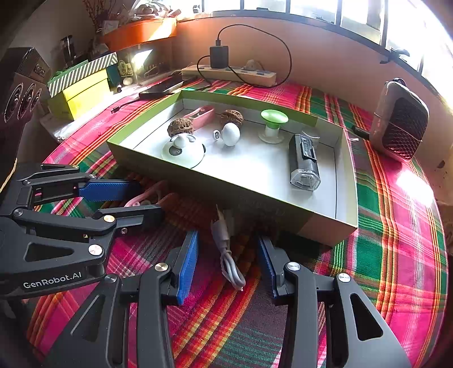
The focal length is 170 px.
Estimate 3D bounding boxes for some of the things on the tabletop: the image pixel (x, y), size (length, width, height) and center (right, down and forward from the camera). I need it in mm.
1. white cable: [220, 232], [52, 11, 16], [0, 48, 112] mm

